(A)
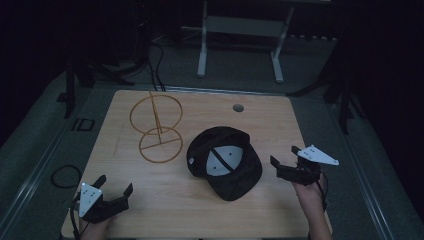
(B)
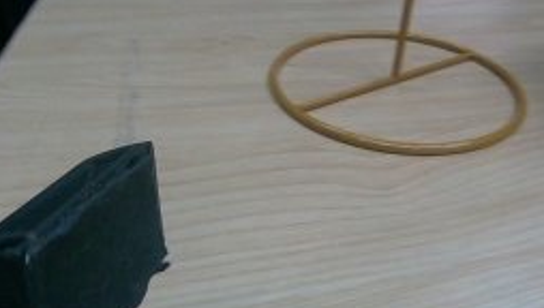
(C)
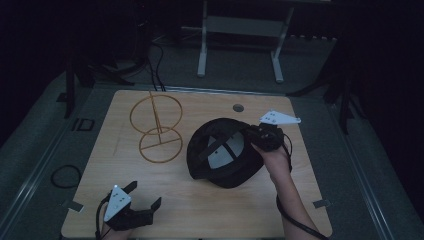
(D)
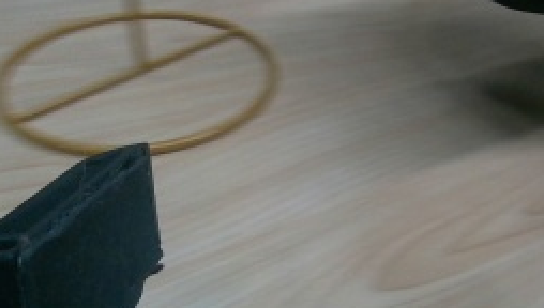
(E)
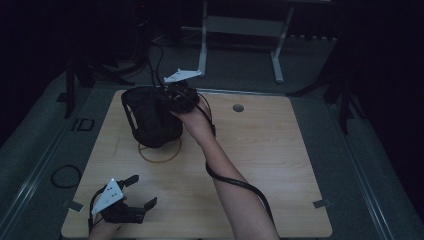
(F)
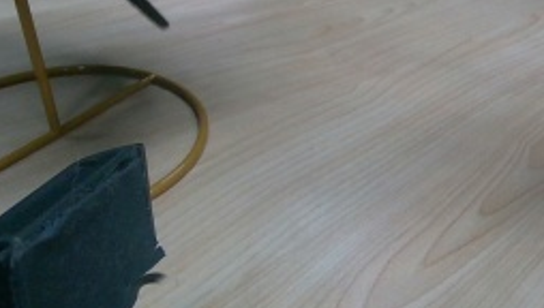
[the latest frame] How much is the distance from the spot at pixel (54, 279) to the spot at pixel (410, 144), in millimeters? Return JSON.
{"answer_mm": 233}
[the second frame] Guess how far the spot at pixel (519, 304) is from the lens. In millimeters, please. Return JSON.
{"answer_mm": 154}
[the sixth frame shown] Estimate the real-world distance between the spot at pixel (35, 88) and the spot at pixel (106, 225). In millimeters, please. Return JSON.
{"answer_mm": 274}
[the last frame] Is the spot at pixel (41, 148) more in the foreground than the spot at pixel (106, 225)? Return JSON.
{"answer": false}
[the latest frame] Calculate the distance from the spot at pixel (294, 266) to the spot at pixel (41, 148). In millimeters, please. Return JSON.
{"answer_mm": 155}
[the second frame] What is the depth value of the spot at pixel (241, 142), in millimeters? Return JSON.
{"answer_mm": 239}
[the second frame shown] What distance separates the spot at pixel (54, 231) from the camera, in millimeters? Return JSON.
{"answer_mm": 66}
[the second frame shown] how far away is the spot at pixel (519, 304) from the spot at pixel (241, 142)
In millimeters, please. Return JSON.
{"answer_mm": 145}
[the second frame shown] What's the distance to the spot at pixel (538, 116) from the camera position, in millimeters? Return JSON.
{"answer_mm": 257}
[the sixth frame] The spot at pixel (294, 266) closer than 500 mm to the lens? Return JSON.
{"answer": true}
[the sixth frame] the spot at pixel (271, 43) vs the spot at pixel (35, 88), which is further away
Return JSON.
{"answer": "spot at pixel (271, 43)"}
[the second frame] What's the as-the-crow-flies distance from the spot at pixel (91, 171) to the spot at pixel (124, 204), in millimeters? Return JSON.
{"answer_mm": 8}
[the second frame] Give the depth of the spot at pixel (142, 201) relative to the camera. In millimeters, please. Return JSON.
{"answer_mm": 87}
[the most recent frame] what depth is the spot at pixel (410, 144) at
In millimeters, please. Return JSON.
{"answer_mm": 270}
